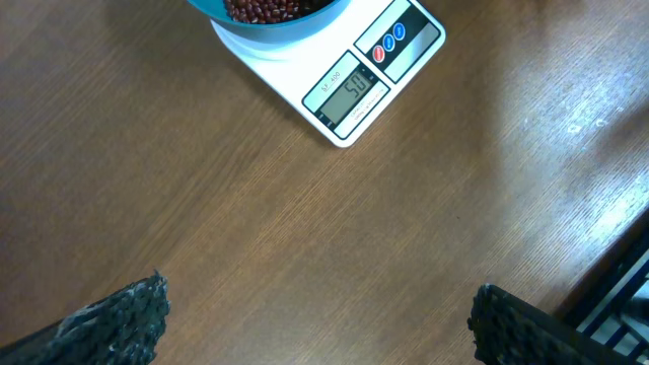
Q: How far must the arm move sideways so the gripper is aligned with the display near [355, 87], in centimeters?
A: Right by 2.8 cm
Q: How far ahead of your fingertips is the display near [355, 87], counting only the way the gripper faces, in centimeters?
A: 24.8 cm
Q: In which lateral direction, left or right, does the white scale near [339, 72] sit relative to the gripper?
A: Right
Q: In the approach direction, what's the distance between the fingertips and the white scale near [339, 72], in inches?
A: 10.0 in
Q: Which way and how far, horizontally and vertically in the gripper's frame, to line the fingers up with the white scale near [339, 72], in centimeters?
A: Right by 1.3 cm / up by 3.0 cm
